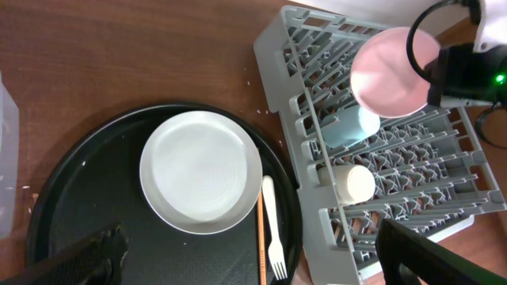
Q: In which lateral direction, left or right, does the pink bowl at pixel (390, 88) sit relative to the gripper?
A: right
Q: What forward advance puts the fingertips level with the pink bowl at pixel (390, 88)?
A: approximately 31.5 centimeters
